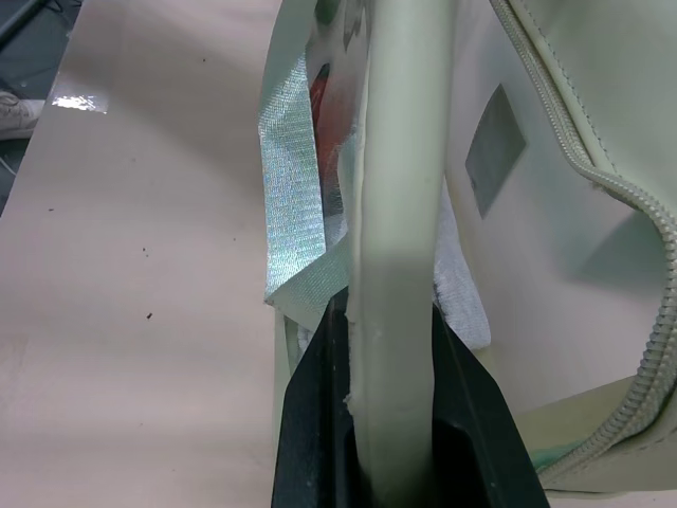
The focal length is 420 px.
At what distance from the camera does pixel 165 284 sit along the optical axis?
19.4 cm

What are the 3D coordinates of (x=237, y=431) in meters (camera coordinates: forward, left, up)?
(0.171, 0.039, -0.073)

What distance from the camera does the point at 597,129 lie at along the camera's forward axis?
108 millimetres

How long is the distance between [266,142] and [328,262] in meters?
0.069

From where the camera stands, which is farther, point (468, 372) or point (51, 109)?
point (51, 109)

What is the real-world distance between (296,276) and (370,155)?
63mm

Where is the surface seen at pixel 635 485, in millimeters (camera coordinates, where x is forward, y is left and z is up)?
(102, -74, -57)

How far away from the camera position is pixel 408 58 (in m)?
0.057

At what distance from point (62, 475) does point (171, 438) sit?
0.124ft

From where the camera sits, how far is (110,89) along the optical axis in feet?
0.796

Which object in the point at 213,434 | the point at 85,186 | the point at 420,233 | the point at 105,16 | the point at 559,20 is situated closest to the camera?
the point at 420,233

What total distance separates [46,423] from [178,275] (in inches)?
3.02

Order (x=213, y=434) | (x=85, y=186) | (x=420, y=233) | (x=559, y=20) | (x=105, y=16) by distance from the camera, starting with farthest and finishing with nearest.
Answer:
(x=105, y=16), (x=85, y=186), (x=213, y=434), (x=559, y=20), (x=420, y=233)

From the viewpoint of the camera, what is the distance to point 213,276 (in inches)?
7.94

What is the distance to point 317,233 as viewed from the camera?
0.141m

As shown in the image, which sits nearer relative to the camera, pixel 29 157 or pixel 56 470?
pixel 56 470

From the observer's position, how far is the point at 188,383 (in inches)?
6.92

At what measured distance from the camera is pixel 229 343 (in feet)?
0.617

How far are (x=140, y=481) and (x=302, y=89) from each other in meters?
0.160

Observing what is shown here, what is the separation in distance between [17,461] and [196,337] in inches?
2.94

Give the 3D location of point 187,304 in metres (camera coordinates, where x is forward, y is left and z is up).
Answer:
(0.192, 0.067, -0.023)

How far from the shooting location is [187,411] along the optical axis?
170mm

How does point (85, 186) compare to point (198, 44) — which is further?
point (198, 44)
